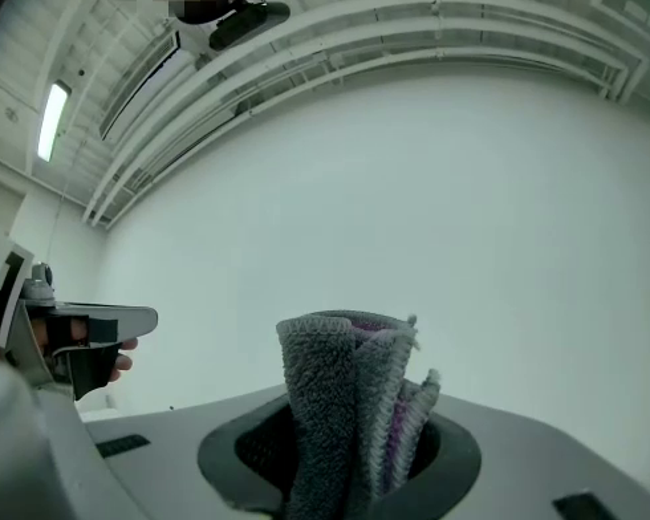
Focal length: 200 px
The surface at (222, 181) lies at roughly 121.3cm from the camera.
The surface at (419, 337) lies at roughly 50.1cm from the camera.
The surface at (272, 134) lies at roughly 119.6cm from the camera.
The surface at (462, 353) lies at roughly 43.9cm from the camera.
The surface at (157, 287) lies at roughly 113.2cm from the camera.
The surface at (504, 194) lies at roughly 54.8cm from the camera.
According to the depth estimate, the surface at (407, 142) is 78.3cm from the camera.
